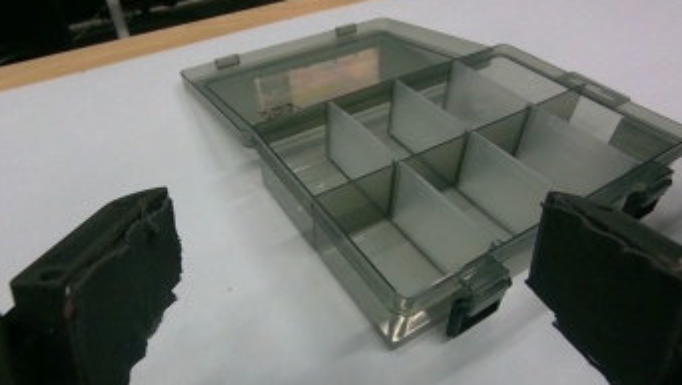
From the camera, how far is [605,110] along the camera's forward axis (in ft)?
0.881

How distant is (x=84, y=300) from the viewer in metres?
0.060

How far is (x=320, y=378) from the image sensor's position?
17.8cm

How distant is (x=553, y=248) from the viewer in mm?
91

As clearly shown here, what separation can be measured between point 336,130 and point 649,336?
203 millimetres

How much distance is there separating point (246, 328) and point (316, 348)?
0.108ft

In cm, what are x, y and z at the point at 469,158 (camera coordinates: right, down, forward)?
(7.0, -1.8, 24.2)

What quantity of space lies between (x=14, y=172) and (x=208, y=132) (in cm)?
12.4

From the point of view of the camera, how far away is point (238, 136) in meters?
0.284

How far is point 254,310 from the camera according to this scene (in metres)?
0.200

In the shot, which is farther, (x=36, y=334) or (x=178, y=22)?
(x=178, y=22)

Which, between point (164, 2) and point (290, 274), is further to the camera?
point (164, 2)

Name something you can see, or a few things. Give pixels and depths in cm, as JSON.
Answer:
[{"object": "box", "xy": [357, 258], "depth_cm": 17.3}]

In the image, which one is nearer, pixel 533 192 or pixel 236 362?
pixel 236 362

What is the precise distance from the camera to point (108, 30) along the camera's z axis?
177.5 centimetres

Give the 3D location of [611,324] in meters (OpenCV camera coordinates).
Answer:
(0.046, 0.023, 0.076)

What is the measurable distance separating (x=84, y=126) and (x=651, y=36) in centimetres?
49.7

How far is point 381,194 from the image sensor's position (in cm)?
22.3
